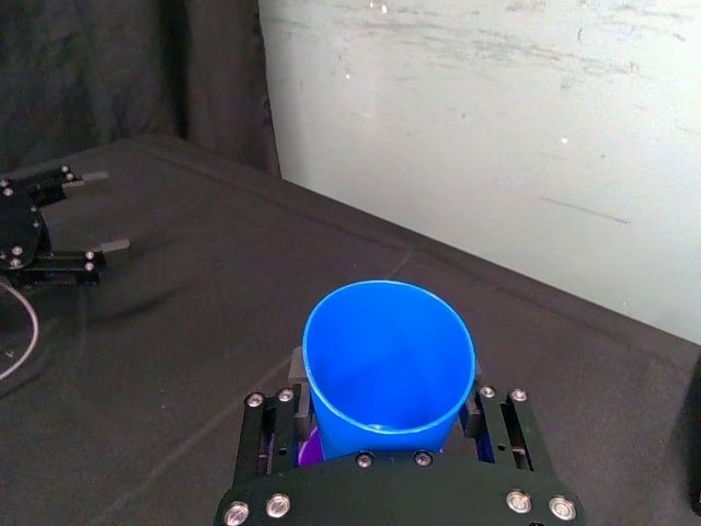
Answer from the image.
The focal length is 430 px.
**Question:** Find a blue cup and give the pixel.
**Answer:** 386,361

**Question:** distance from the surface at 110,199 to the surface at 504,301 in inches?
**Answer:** About 19.9 inches, straight-line.

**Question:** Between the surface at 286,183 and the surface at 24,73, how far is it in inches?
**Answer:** ~16.0 inches

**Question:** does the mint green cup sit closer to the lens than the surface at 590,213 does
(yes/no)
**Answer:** I'd need a view that shows the mint green cup, and this one doesn't.

